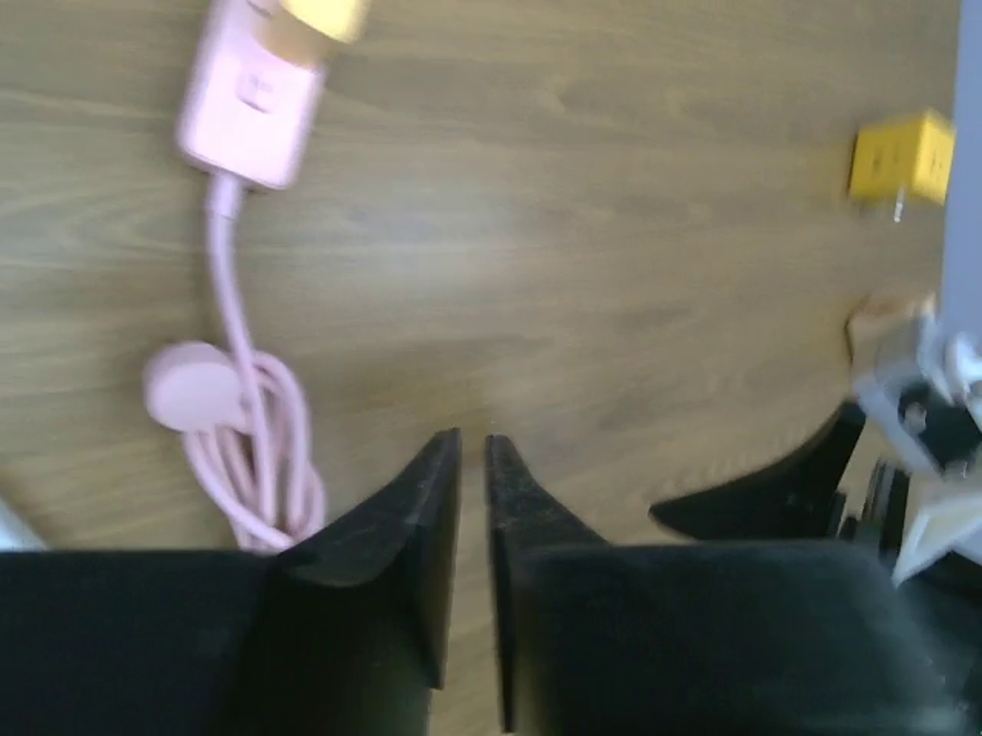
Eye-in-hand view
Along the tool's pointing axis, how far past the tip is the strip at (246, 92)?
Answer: Something like 167 millimeters.
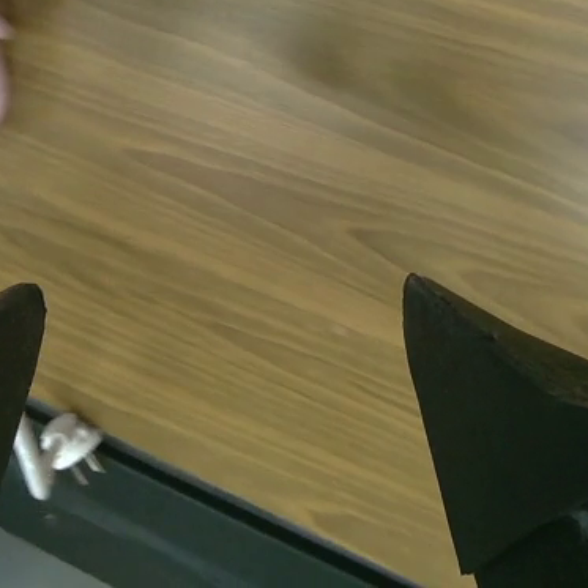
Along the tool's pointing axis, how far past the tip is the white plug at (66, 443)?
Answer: Something like 43 millimeters.
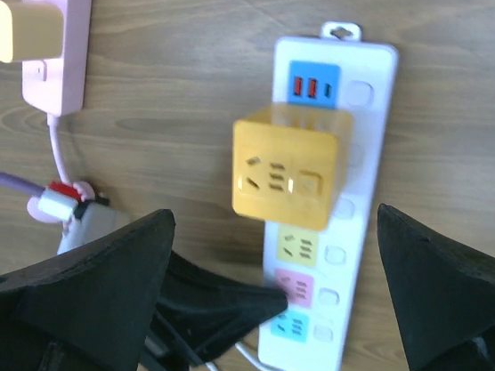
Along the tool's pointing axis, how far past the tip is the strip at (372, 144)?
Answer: Something like 82 millimeters.
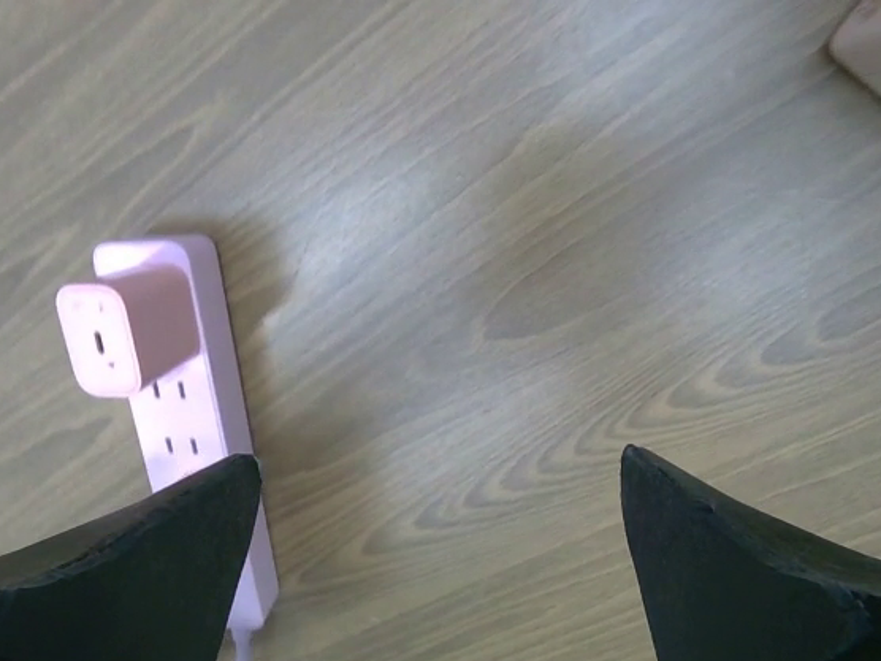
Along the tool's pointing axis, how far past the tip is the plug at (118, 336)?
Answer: Something like 75 millimeters.
